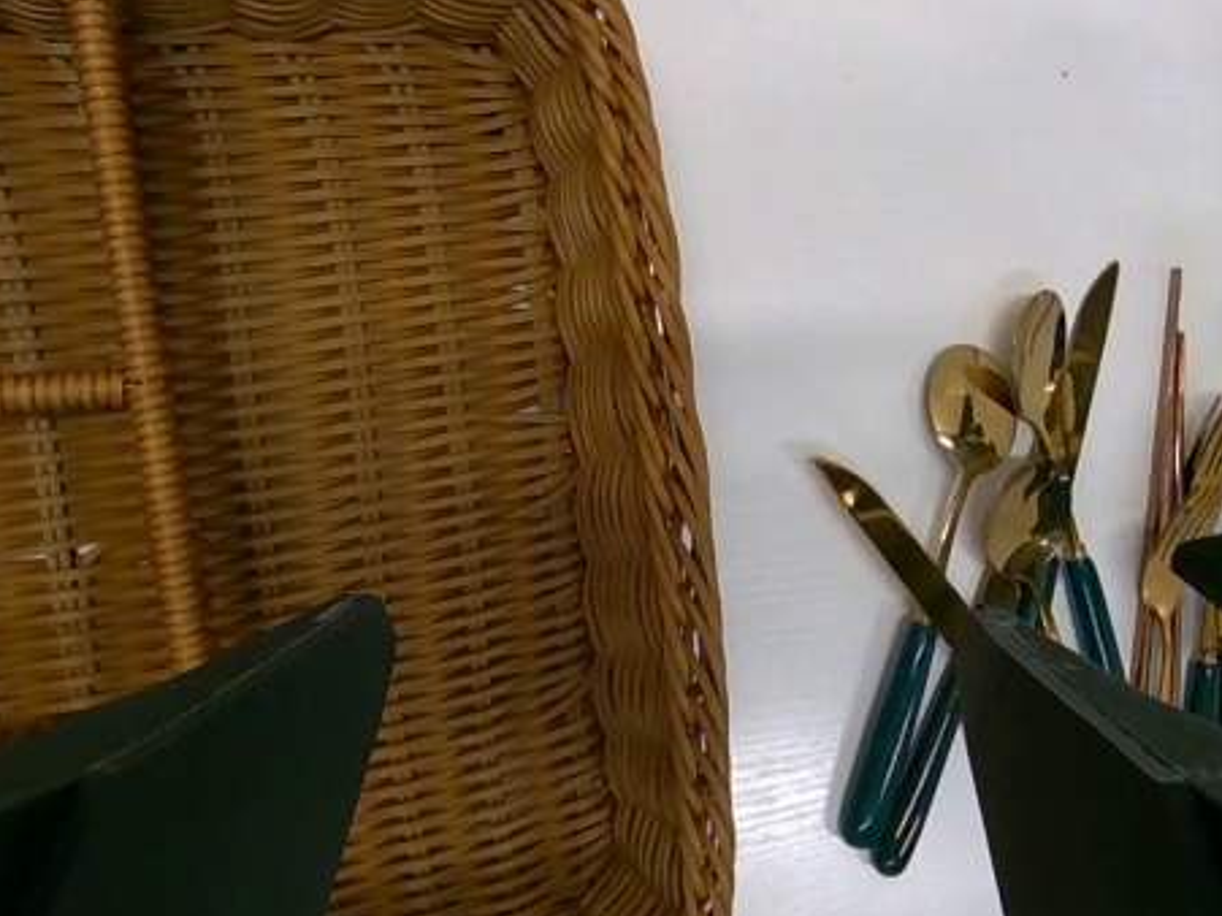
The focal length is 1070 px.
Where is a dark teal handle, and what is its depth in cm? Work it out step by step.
Pixel: (890, 733)
Edge pixels: (854, 843), (926, 625)
Size in pixels = sqrt((926 - 854)**2 + (843 - 625)**2) = 230 px
Actual size ~ 8.0 cm
Distance = focal length * actual size / size in pixels = 1070 * 8.0 / 230 = 37.2 cm
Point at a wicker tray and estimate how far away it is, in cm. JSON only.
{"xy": [258, 253], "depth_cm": 28.5}
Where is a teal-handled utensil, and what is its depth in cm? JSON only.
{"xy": [968, 388], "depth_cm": 38.0}
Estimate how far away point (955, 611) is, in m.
0.377
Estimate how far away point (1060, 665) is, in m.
0.116
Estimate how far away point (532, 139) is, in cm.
30.6
